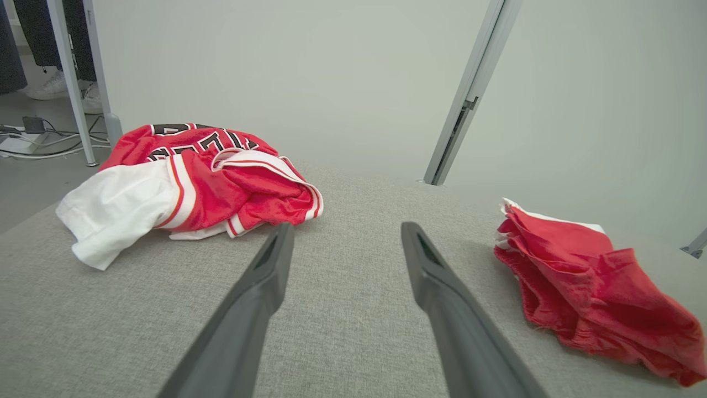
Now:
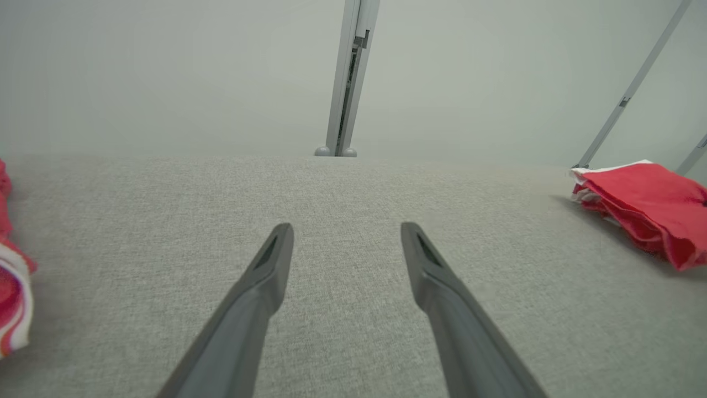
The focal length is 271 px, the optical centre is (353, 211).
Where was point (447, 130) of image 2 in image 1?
[536, 184]
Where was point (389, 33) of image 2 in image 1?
[494, 100]
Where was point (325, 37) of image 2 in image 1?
[442, 98]
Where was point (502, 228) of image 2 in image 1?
hidden
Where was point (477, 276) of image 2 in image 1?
hidden
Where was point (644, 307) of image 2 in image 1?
hidden
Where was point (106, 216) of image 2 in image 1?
[320, 185]
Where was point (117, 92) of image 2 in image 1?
[295, 118]
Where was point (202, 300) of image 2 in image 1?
[368, 227]
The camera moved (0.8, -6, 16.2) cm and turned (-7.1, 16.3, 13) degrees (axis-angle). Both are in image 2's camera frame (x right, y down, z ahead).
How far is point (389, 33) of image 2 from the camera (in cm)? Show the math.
Same point in image 1: (494, 100)
Lens distortion: small
Without the rotation = (494, 100) rotated by (7.1, -16.3, -13) degrees = (382, 50)
Parallax in y = 50 - 33 = 17 px
Pixels from centre = 50 - 211 = -161 px
Depth = (focal length * move down - pixels from centre * move ahead) / parallax = (271 * (-6) - (-161) * 16.2) / 17 = (-1626 - (-2608.2)) / 17 = 982.2 / 17 = 57.8 cm
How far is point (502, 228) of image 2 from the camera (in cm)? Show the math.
Same point in image 1: hidden, so can't triangulate
Depth: about 25.8 cm
